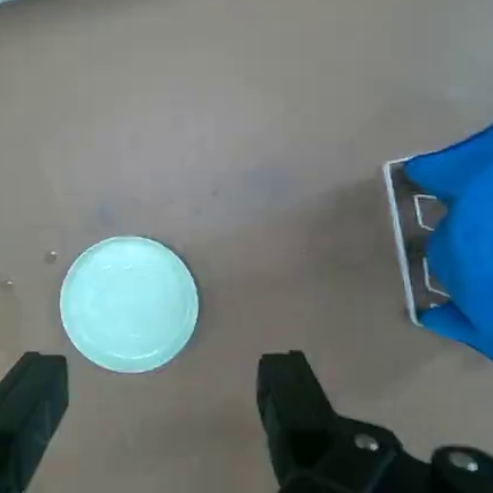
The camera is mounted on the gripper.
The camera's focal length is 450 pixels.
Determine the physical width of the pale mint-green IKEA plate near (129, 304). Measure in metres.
0.187 metres

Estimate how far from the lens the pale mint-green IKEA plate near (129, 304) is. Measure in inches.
24.0 inches

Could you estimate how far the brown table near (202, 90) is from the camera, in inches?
23.3 inches

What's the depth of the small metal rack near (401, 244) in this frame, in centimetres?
60.4 centimetres

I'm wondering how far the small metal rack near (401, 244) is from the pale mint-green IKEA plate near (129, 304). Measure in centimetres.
37.8 centimetres

